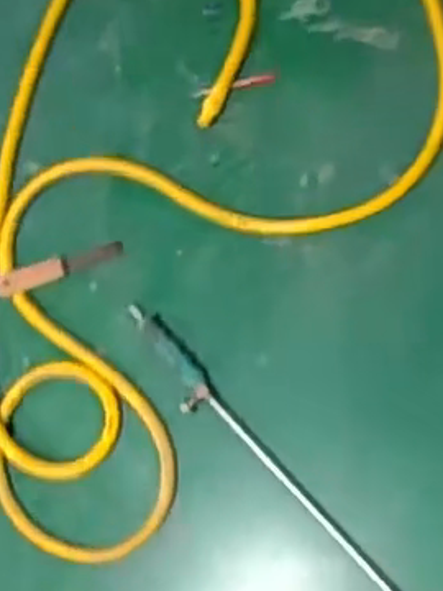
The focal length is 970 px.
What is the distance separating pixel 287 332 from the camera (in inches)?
50.14

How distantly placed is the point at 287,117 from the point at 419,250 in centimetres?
25.5

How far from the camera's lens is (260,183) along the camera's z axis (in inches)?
53.01

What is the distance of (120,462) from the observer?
4.164 ft

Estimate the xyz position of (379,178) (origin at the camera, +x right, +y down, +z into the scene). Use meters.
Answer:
(0.215, -0.157, 1.323)

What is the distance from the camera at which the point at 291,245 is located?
4.280 feet

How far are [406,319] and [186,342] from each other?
292 mm

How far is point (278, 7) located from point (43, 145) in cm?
37.3

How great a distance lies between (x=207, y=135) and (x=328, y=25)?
22.0 centimetres

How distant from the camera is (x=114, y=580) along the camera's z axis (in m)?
1.27

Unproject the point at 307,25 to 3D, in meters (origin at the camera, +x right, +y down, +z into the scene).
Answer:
(0.119, -0.362, 1.362)

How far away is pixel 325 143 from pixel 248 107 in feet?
0.39

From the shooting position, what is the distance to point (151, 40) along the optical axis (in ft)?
4.57

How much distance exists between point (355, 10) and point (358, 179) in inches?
8.97

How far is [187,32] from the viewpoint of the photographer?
4.551 ft

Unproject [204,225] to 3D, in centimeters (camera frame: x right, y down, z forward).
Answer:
(-2.1, -9.1, 132.1)

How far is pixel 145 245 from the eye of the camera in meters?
1.33

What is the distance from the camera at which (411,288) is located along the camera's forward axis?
1286mm
